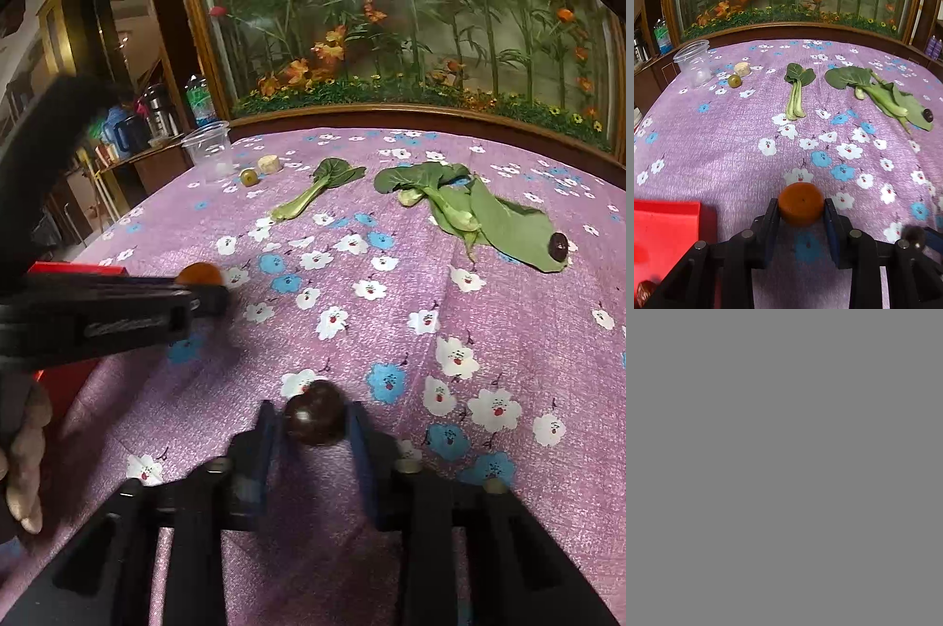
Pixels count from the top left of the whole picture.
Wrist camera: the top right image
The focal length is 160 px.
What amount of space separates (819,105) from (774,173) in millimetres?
117

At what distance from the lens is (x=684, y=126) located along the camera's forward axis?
0.655 feet

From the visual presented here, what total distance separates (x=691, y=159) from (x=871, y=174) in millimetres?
199

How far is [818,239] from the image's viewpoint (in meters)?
0.116

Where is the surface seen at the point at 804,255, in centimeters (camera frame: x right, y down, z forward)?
(1.1, 8.0, 10.9)

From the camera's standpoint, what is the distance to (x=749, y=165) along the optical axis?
0.157 meters

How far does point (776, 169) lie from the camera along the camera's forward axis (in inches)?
6.04

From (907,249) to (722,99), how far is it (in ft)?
0.898

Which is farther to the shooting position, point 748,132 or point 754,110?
point 754,110

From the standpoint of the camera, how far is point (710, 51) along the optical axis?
39.2 cm

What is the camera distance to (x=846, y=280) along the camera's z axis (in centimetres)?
9.3

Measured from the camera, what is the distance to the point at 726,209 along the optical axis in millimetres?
132

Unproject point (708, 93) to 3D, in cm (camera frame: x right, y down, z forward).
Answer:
(-14.2, -10.8, 24.4)

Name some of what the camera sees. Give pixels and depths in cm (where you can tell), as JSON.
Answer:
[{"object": "purple floral tablecloth", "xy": [724, 142], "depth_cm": 17.6}, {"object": "orange mandarin", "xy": [801, 204], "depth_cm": 10.2}, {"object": "red tray", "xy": [651, 220]}, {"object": "clear plastic cup", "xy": [694, 63]}]

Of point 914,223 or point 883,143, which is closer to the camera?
point 914,223

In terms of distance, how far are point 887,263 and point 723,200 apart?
13.7cm

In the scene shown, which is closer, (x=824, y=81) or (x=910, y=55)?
(x=824, y=81)

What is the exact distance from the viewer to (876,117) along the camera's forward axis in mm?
196
